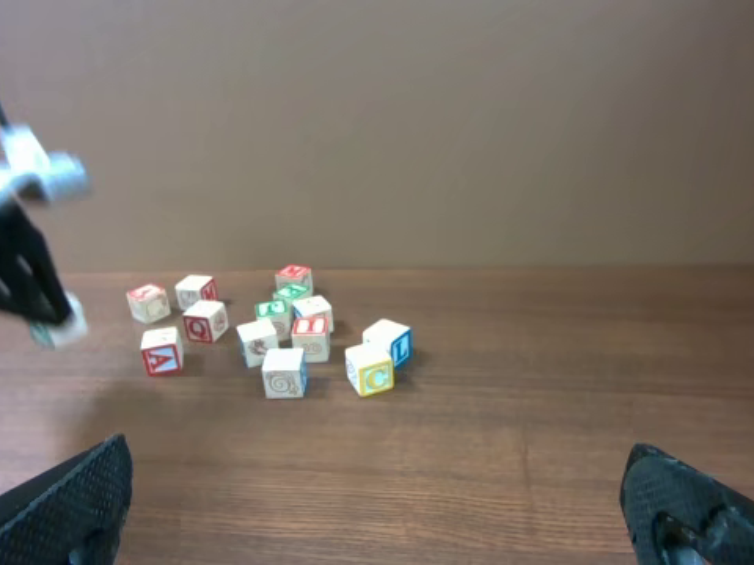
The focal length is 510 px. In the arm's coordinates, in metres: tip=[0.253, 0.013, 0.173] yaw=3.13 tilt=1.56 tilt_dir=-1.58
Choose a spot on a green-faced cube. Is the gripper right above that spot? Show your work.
Green-faced cube: at (272, 311)
Going straight down, the gripper lands: below the image
Gap right in the image ~ -0.108 m
Gap up in the image ~ 0.354 m
Image right, in the arm's axes = (cos(yaw), sin(yaw)) = (cos(3.13), sin(3.13)) = (-1.000, 0.012)
Image up, in the arm's axes = (-sin(yaw), cos(yaw)) = (-0.012, -1.000)
Move = gap right * image right + gap up * image up = -0.108 * (-1.000, 0.012) + 0.354 * (-0.012, -1.000) = (0.104, -0.355) m
Target = tip + move = (0.253, 0.013) + (0.104, -0.355) = (0.357, -0.342) m
Distance to move = sqrt(0.104**2 + (-0.355)**2) = 0.370 m
Lined up (within 0.02 m)? 0.370 >= 0.02, so no
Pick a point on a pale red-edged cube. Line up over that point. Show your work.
Pale red-edged cube: at (204, 319)
Going straight down, the gripper lands: below the image
Gap right in the image ~ -0.174 m
Gap up in the image ~ 0.353 m
Image right, in the arm's axes = (cos(yaw), sin(yaw)) = (cos(3.13), sin(3.13)) = (-1.000, 0.012)
Image up, in the arm's axes = (-sin(yaw), cos(yaw)) = (-0.012, -1.000)
Move = gap right * image right + gap up * image up = -0.174 * (-1.000, 0.012) + 0.353 * (-0.012, -1.000) = (0.170, -0.355) m
Target = tip + move = (0.253, 0.013) + (0.170, -0.355) = (0.423, -0.342) m
Distance to move = sqrt(0.170**2 + (-0.355)**2) = 0.394 m
Lined up before the move (within 0.02 m)? 0.394 >= 0.02, so no
